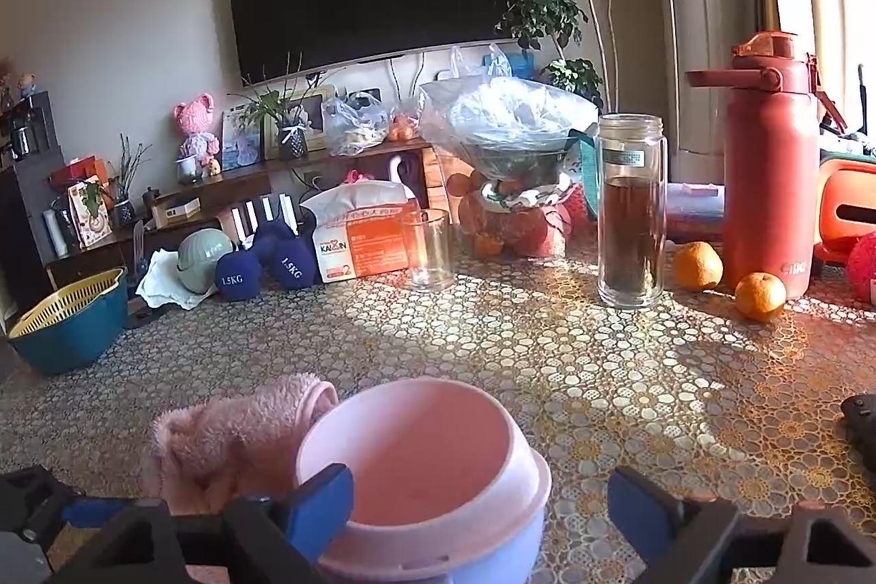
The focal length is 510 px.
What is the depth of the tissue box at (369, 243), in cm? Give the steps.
Actual size ~ 8.3 cm
Edge pixels: (362, 208), (375, 274)
Size in the image = sqrt((375 - 362)**2 + (274 - 208)**2) = 67 px
Distance from the camera = focal length * actual size / size in the image = 510 * 8.3 / 67 = 63.2 cm
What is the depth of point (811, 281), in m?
0.491
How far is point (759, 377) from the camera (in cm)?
35.5
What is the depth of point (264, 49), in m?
1.653
